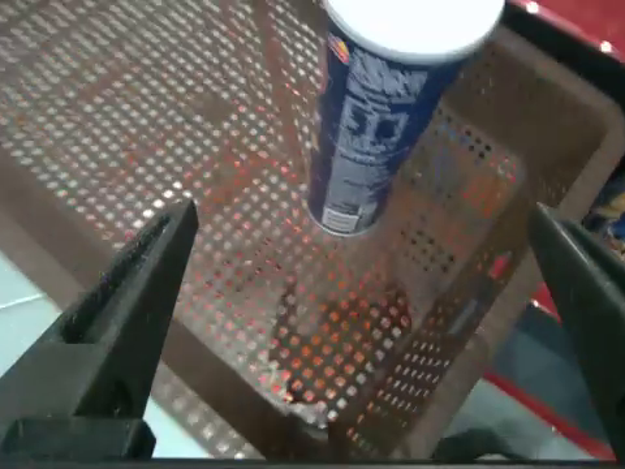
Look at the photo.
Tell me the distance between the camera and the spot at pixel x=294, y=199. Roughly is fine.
Relative to the camera, the spot at pixel x=294, y=199 sits at a depth of 15 inches.

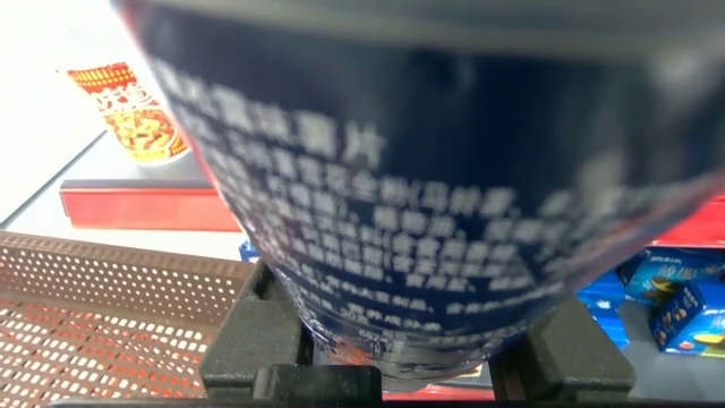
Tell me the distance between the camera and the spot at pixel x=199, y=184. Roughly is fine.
Relative to the camera, the spot at pixel x=199, y=184 sits at a depth of 14 inches.

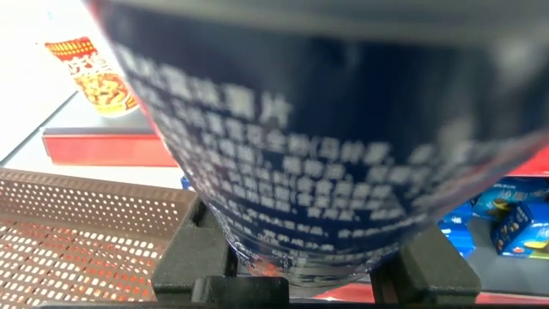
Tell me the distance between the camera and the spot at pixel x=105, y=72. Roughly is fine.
Relative to the camera, the spot at pixel x=105, y=72 sits at a depth of 13 inches.

